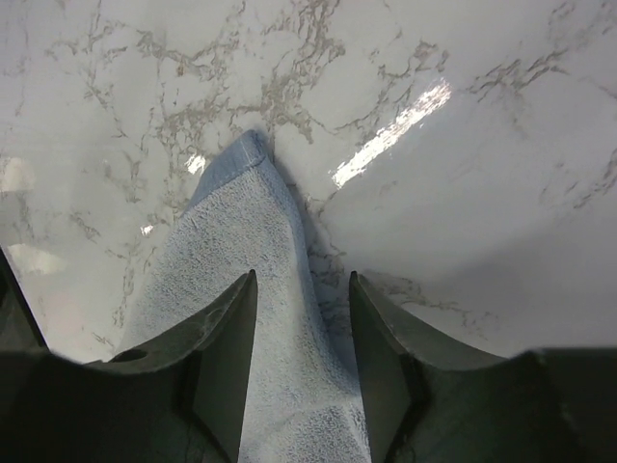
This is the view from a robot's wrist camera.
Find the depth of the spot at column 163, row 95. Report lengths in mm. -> I'd estimate 194mm.
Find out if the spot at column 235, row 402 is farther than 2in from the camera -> yes
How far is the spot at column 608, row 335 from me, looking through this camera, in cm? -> It's about 11.0cm away.
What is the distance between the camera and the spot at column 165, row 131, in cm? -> The spot at column 165, row 131 sits about 19.9cm away.
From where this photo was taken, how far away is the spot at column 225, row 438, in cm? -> That's 9.7cm.
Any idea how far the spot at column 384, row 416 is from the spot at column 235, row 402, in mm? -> The distance is about 45mm.
